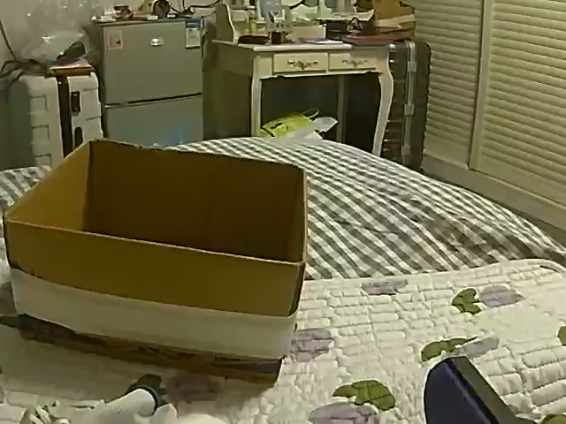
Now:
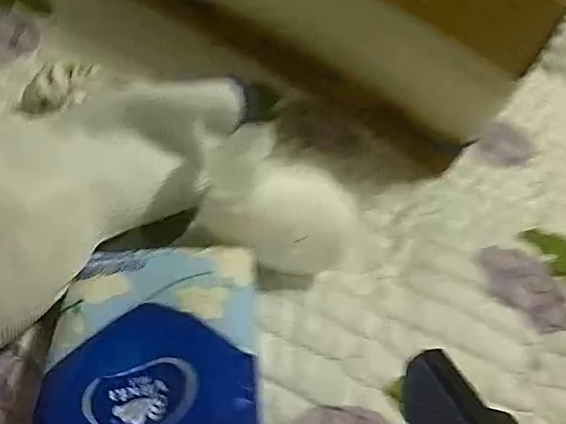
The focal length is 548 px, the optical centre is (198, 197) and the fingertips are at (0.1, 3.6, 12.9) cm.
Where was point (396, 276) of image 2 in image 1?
out of view
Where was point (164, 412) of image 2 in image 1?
out of view
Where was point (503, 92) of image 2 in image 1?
[286, 326]
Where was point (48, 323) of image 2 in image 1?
out of view
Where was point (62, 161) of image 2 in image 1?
out of view
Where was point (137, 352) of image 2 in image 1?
out of view
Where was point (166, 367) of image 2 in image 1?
out of view
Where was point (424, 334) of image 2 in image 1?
out of view
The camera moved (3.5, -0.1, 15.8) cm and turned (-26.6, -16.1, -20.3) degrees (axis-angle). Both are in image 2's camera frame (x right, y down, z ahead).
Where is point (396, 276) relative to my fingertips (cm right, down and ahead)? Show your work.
Same point in image 1: out of view, so can't triangulate
Depth by eye ≈ 18.5 cm
Right of the camera ≈ 7.1 cm
Down from the camera ≈ 2.8 cm
From the fingertips = (right, down, depth) − fingertips = (7.1, 2.8, 18.5) − (0.1, 3.6, 12.9) = (7.0, -0.8, 5.6) cm
Between the fingers? no
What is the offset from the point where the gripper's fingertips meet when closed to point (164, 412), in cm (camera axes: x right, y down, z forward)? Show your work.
Same point in image 1: out of view, so can't triangulate
Depth by eye ≈ 11.0 cm
Right of the camera ≈ -0.7 cm
Down from the camera ≈ 4.6 cm
From the fingertips = (right, down, depth) − fingertips = (-0.7, 4.6, 11.0) − (0.1, 3.6, 12.9) = (-0.8, 1.0, -1.9) cm
Between the fingers? yes
